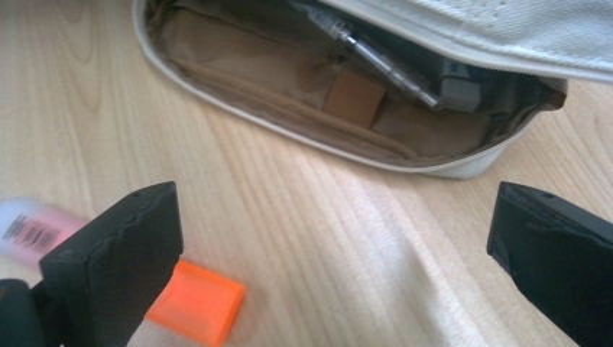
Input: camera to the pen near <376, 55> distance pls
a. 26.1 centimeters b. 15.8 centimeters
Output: b.
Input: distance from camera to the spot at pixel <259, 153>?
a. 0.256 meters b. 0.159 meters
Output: b.
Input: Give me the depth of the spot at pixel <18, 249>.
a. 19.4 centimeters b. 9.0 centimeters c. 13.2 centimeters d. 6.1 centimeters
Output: c.
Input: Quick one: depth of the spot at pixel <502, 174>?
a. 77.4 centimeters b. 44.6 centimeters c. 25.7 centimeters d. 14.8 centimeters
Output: d.
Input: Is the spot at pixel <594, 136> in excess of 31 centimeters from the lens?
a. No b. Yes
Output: a.
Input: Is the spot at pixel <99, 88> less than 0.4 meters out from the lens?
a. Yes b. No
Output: a.
